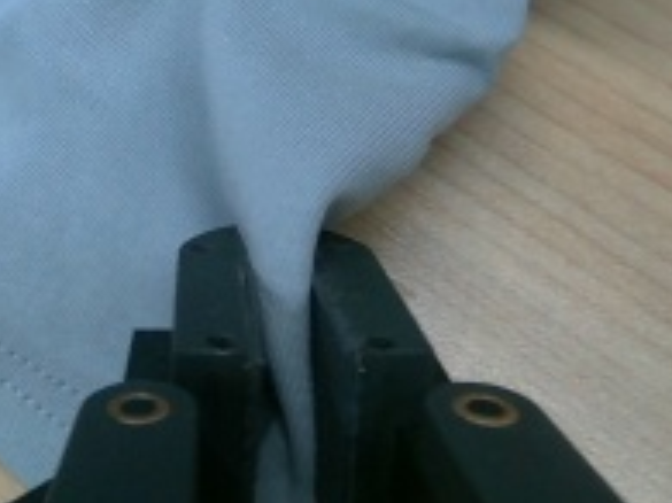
depth reading for the spot at pixel (435, 456) ... 6.8 cm
camera depth of the shirt seen at (287, 397) ... 8.9 cm
range to the spot at pixel (98, 215) ... 10.3 cm
depth of the spot at pixel (384, 459) ... 7.6 cm
Euclidean distance the spot at pixel (136, 43) to the shirt seen at (287, 397) ... 6.2 cm
